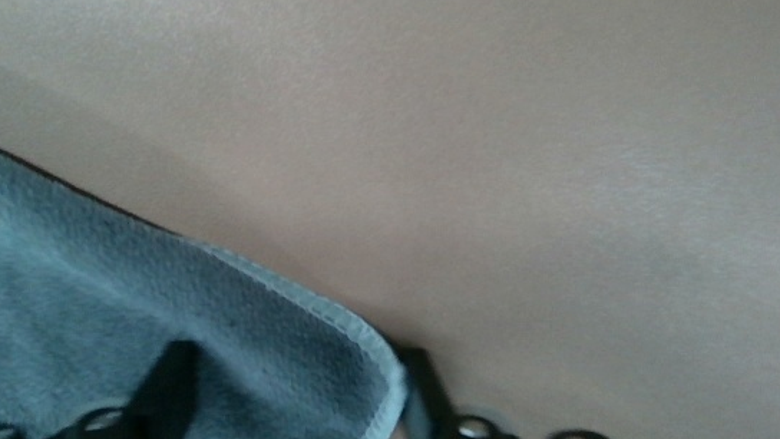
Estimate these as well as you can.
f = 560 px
> Does the towel at pixel (63,313) lie left or right of the jaws?
The answer is left.
> i need the depth for the towel at pixel (63,313)
I need it in centimeters. A rough figure will do.
Roughly 15 cm from the viewpoint.
> Robot, how far up or down in your own frame do you need to shift to line up with the towel at pixel (63,313)? I need it in centimeters. A rough figure will do.
Move 2 cm up.
